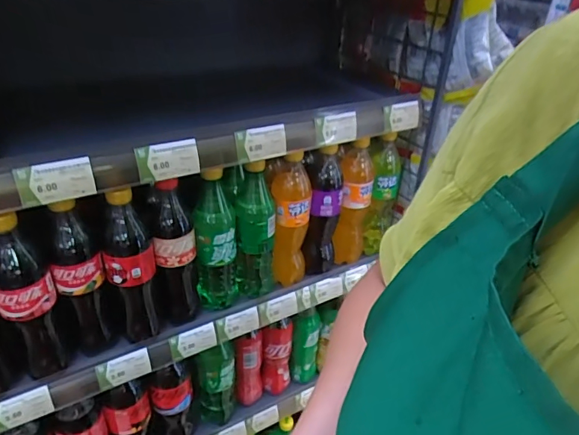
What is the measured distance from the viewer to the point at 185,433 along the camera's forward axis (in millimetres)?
836

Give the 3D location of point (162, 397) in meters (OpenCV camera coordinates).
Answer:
(-0.215, 0.305, 0.758)

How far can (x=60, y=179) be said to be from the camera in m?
0.46

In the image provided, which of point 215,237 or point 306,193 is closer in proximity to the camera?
point 215,237

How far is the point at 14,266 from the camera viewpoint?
0.51m

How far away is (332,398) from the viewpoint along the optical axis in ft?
1.07

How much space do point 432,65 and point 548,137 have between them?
21.81 inches

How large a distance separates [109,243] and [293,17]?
17.72 inches

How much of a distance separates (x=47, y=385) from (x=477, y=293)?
590mm

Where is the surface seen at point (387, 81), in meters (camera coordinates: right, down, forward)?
(0.174, -0.241, 0.796)

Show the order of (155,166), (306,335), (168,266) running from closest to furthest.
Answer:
(155,166) → (168,266) → (306,335)

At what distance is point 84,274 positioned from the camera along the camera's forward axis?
55.9 centimetres

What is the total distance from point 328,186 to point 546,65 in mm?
532

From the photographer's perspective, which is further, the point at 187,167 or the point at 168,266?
the point at 168,266

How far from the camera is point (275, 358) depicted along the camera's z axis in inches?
35.21

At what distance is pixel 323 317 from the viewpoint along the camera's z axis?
0.91 meters

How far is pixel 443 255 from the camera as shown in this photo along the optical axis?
22.7 cm

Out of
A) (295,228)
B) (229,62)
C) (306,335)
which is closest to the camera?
(295,228)

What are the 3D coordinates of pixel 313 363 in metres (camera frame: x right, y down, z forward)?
(0.051, 0.311, 0.959)

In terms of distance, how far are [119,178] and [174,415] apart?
19.20 inches

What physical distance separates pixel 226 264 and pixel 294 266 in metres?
0.14

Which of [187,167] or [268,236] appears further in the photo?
[268,236]

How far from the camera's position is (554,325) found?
17.9cm
